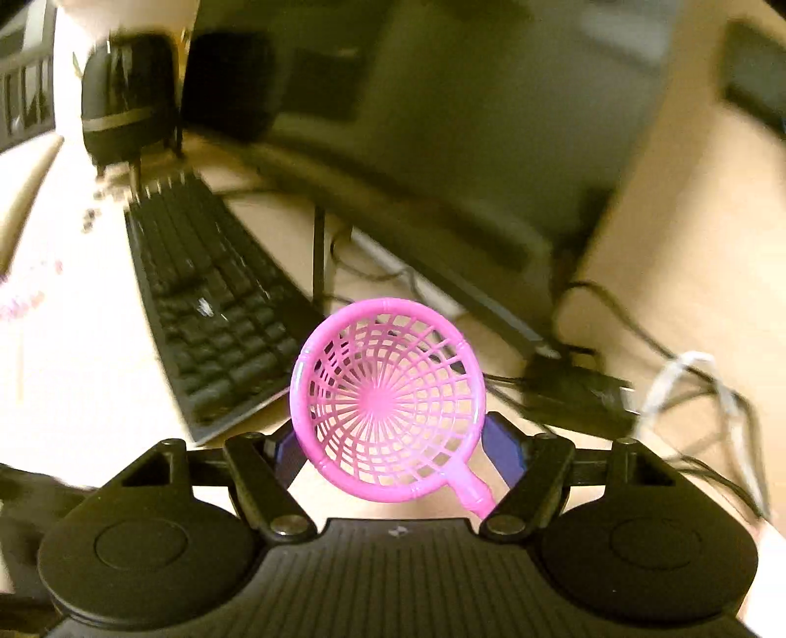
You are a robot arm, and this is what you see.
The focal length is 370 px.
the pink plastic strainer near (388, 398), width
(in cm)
6.4 cm
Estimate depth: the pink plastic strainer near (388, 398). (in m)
0.130 m
